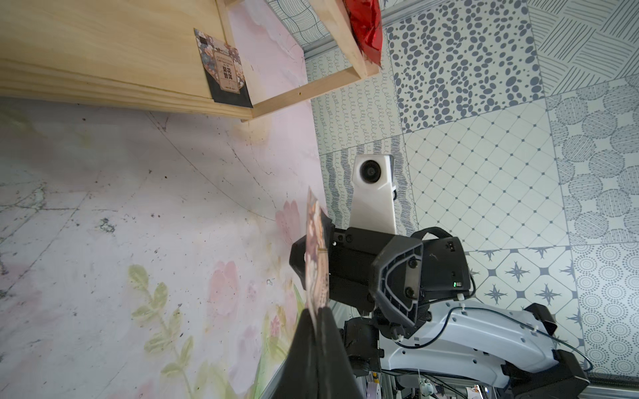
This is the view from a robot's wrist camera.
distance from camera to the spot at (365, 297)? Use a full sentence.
The distance from the camera to the spot at (365, 297) is 0.203 meters.
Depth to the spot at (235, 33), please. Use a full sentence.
The spot at (235, 33) has a depth from the camera of 0.404 meters.
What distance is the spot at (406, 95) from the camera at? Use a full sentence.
From the look of it, the spot at (406, 95) is 0.691 meters from the camera.
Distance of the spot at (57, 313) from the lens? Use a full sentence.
From the lens, the spot at (57, 313) is about 0.160 meters away.
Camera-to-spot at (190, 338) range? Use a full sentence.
From where the picture was taken, the spot at (190, 338) is about 0.248 meters away.
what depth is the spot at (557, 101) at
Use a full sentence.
From where the picture was taken, the spot at (557, 101) is about 0.556 meters away.
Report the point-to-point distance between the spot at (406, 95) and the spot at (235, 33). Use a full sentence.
The segment joining the spot at (406, 95) and the spot at (235, 33) has a length of 0.514 meters.
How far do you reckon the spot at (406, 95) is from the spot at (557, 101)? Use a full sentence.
Measured point to point, the spot at (406, 95) and the spot at (557, 101) are 0.356 meters apart.
